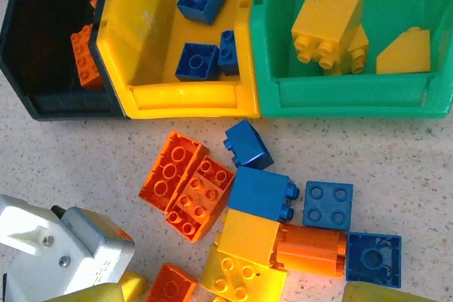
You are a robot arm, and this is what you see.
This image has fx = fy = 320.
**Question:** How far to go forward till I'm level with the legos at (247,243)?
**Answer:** 11.3 centimetres

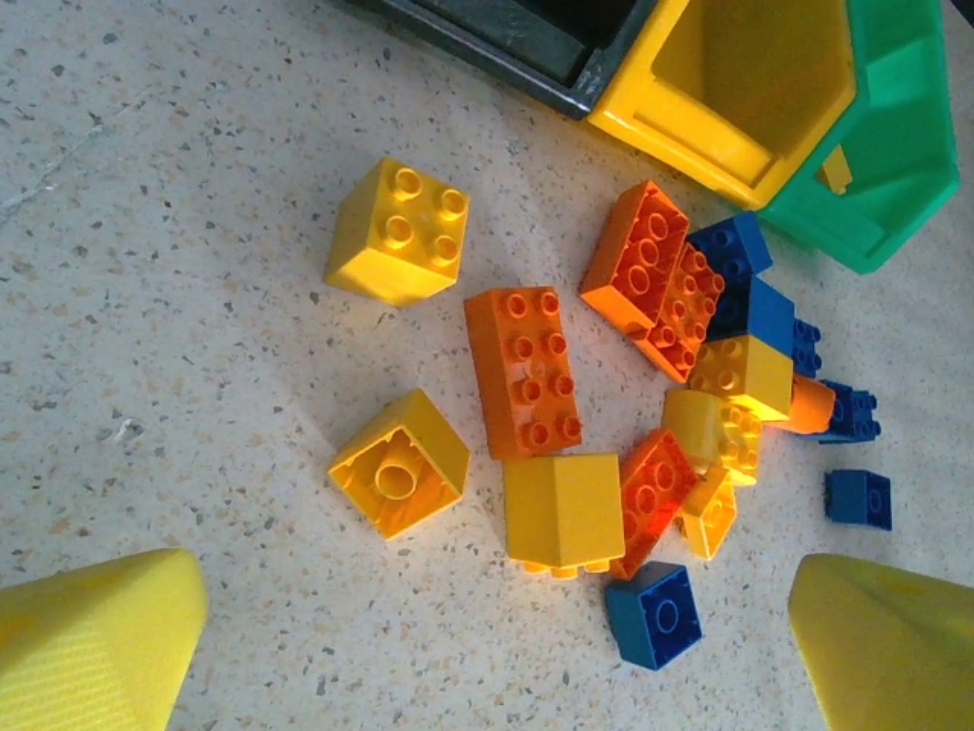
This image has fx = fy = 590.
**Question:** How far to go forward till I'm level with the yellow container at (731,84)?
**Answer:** 29.8 centimetres

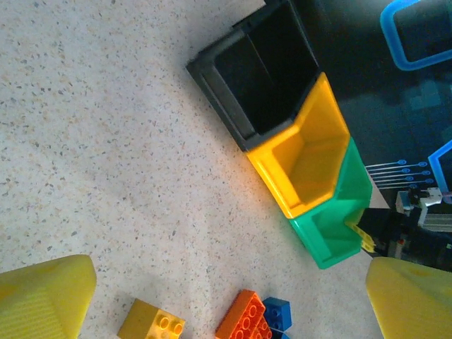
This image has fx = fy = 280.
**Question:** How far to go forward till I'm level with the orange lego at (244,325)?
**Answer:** 13.3 centimetres

